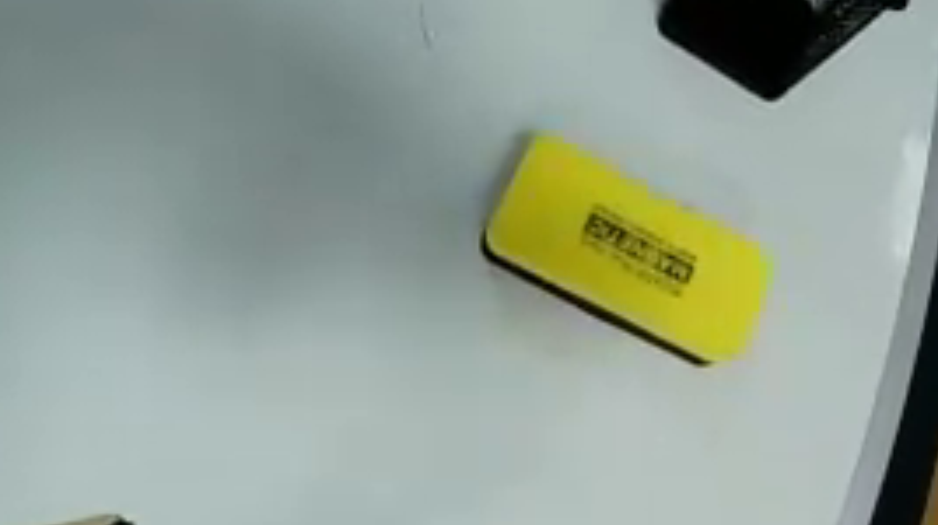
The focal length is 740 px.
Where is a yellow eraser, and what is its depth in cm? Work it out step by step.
Position in the image: (586, 232)
Edge pixels: (508, 190), (755, 321)
Span in the image = sqrt((755 - 508)^2 + (321 - 190)^2) = 280 px
True span ≈ 10.8 cm
Depth = focal length * true span / span in the image = 740 * 10.8 / 280 = 28.5 cm
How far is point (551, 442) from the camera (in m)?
0.27
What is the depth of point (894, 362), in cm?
32.1
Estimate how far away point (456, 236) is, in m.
0.29
